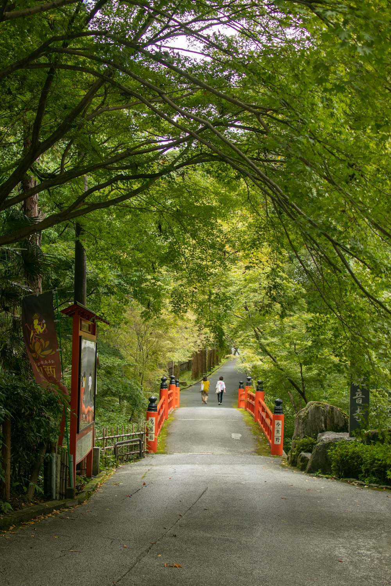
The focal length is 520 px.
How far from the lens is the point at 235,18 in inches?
264

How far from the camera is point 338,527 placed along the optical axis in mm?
6613

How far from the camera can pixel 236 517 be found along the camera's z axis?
22.9 feet

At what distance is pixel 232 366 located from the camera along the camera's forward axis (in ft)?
214

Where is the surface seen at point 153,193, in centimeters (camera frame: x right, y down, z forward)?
(-90, -214, 1121)

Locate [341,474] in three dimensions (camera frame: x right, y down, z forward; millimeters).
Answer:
(3140, 3896, 11250)

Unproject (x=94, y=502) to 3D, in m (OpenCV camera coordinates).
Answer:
(-1.56, 3.25, 8.10)

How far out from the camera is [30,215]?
11.5 meters

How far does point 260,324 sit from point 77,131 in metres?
14.0

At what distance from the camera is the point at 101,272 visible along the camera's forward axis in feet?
42.6

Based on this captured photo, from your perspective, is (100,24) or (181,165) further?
(181,165)

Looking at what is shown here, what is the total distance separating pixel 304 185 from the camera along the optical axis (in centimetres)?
535

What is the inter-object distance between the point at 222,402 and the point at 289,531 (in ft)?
88.2

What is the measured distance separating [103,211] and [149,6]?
261 inches

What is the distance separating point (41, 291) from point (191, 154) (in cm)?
482

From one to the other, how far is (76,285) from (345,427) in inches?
324

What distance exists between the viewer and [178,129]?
27.9ft

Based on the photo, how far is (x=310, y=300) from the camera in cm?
737

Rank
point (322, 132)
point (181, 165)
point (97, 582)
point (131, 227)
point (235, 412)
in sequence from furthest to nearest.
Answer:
point (235, 412)
point (131, 227)
point (181, 165)
point (322, 132)
point (97, 582)

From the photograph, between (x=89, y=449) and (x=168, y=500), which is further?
(x=89, y=449)

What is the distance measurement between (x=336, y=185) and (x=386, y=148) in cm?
203

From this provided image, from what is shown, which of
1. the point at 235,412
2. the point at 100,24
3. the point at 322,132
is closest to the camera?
the point at 322,132
